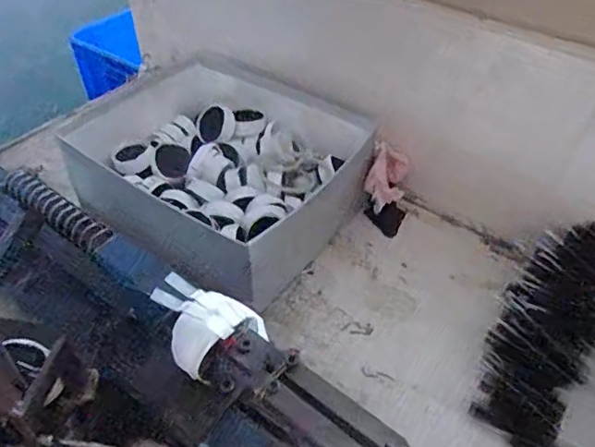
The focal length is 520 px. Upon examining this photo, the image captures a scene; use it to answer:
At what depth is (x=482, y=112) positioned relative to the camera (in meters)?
0.619

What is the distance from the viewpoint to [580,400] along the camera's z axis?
0.485m

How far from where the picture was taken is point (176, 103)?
0.751 meters

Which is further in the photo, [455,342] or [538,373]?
[455,342]

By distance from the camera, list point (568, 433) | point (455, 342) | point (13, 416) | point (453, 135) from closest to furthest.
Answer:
1. point (13, 416)
2. point (568, 433)
3. point (455, 342)
4. point (453, 135)

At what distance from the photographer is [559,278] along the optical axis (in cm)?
53.6

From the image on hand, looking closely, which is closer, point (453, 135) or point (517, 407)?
point (517, 407)

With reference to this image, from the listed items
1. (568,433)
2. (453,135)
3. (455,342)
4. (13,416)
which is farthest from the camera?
(453,135)

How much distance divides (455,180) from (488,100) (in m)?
0.106

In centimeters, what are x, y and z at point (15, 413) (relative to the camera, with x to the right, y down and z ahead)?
(-19.7, 13.3, 36.5)

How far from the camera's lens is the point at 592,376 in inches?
19.45

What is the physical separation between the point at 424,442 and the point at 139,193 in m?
0.421

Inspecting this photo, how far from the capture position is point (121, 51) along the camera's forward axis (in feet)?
4.765

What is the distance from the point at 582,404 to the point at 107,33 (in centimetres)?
137.8

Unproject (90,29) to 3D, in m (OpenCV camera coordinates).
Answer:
(-0.544, -0.510, 1.371)

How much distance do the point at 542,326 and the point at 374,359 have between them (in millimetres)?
168

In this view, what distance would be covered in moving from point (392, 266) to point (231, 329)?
305 millimetres

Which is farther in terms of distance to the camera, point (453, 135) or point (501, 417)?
point (453, 135)

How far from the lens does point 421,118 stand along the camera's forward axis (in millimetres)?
640

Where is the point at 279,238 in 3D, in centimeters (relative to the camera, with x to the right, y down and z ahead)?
(-1.8, 1.6, 53.5)

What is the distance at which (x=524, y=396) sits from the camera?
0.493 meters

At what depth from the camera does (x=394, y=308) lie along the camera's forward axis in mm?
586

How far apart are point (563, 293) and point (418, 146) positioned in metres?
0.241
